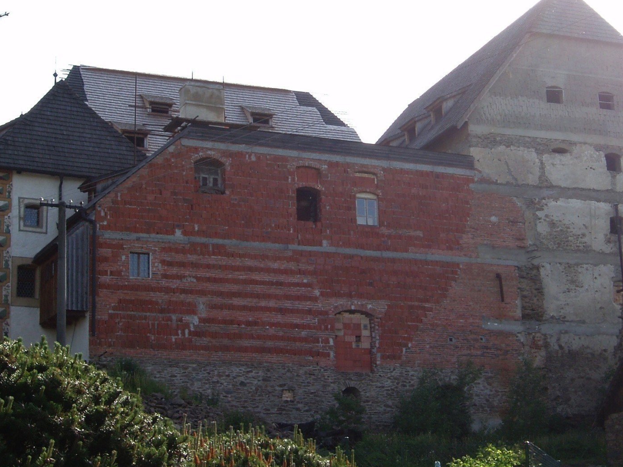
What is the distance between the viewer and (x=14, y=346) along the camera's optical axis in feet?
33.4

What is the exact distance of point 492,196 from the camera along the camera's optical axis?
39297mm

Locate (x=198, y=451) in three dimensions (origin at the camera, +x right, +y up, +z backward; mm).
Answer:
(-1290, -2496, -12932)

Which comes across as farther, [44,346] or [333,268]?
[333,268]

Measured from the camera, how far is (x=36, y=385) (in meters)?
9.86

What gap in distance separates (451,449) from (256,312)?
24.2 feet

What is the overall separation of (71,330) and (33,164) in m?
6.64

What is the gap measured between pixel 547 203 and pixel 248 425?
14520mm

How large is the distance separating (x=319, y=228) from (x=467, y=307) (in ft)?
18.9

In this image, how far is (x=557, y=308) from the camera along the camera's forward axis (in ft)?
128

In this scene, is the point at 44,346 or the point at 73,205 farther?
the point at 73,205

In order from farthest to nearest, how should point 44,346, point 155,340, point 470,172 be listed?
point 470,172
point 155,340
point 44,346

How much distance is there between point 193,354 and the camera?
1321 inches

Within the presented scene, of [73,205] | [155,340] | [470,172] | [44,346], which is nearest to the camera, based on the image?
[44,346]

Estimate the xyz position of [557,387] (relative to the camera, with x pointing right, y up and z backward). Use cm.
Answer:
(837, -525, -3830)

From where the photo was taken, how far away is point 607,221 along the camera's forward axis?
40.6m

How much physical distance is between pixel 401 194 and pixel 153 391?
38.1 feet

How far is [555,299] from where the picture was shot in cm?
3909

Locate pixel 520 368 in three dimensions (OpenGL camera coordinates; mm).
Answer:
(6975, -4503, -37539)

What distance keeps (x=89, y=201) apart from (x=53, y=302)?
3.49 meters

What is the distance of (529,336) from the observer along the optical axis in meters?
38.4

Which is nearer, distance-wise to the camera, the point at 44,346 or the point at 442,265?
the point at 44,346

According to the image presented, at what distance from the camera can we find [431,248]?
3776cm
